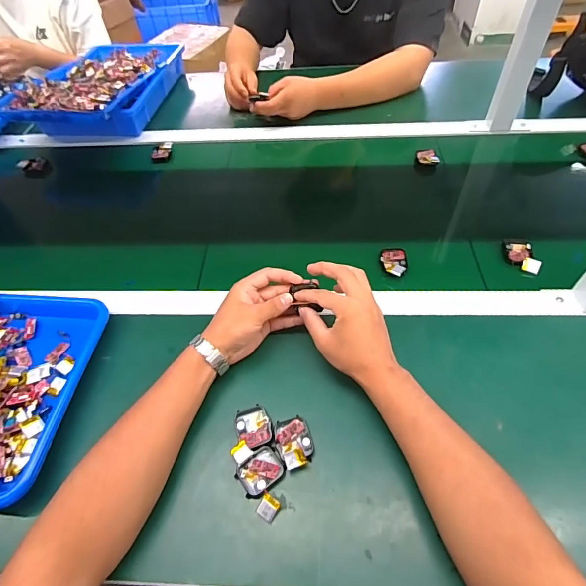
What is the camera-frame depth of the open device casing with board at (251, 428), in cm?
43.8
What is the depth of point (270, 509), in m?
0.39
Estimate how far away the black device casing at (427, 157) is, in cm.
73.9
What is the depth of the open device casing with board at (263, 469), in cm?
41.0
